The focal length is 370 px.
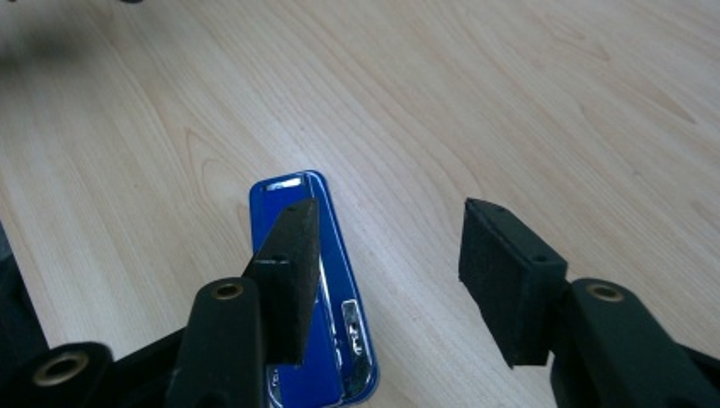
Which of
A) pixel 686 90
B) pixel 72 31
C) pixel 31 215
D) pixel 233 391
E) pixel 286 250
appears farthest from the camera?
pixel 72 31

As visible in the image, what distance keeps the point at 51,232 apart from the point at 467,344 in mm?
263

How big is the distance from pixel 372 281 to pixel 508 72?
18.4 cm

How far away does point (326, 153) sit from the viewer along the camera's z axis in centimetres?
24.9

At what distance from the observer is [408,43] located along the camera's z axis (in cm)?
28.5

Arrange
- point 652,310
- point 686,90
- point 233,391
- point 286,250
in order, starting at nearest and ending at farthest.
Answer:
1. point 233,391
2. point 286,250
3. point 652,310
4. point 686,90

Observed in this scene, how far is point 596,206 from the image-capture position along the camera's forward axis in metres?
0.229

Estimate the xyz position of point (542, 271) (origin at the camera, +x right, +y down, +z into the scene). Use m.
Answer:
(0.035, 0.013, 0.069)

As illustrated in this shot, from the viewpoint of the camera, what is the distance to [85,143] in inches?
10.14

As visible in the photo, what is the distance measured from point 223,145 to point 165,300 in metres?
0.106

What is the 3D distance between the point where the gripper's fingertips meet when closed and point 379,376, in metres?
0.117

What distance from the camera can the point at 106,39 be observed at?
29.6 cm

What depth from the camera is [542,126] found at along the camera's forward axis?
0.828 ft

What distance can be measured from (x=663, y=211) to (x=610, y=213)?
3.2cm

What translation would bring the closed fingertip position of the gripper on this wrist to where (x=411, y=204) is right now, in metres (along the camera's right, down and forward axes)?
(0.024, -0.006, 0.121)

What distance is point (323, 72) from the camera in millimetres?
277

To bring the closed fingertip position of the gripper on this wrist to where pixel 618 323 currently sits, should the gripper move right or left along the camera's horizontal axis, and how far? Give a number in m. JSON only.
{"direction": "right", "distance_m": 0.033}

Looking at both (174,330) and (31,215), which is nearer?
(174,330)

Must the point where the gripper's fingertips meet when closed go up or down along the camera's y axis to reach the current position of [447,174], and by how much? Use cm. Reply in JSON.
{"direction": "up", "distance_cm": 2.6}

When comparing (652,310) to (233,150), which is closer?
(652,310)

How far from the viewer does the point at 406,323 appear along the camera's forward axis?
0.673 ft

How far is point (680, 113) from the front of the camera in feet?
0.831

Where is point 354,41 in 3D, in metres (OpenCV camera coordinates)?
(-0.004, -0.126, 0.288)

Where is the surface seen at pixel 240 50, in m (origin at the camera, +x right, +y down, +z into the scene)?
(-0.093, -0.120, 0.288)

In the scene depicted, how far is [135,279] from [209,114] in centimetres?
12.1

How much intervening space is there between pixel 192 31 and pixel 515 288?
32.0 centimetres

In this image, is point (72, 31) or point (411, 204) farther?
point (72, 31)
